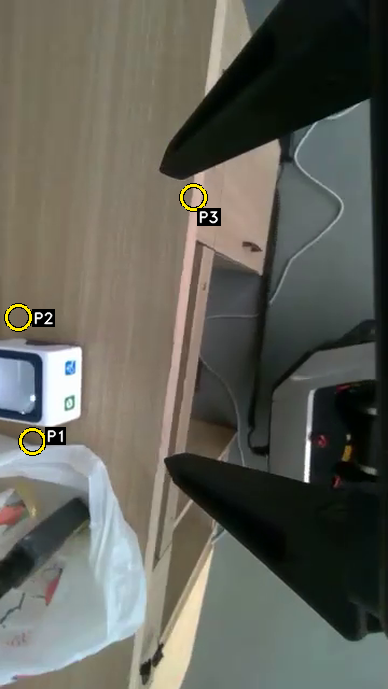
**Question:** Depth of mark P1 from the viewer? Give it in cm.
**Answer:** 51.0 centimetres

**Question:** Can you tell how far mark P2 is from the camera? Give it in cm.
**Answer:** 49.9 centimetres

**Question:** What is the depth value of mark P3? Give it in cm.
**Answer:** 40.1 centimetres

